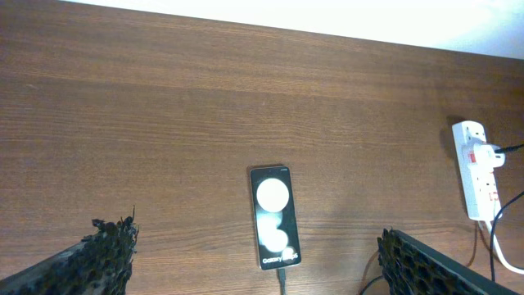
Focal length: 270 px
[request] in this photo, which way does the phone have to slide to end up at the white adapter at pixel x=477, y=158: right or left?
[reply] right
[request] Is the width of the phone smaller than 10cm? Return a boolean.
[reply] true
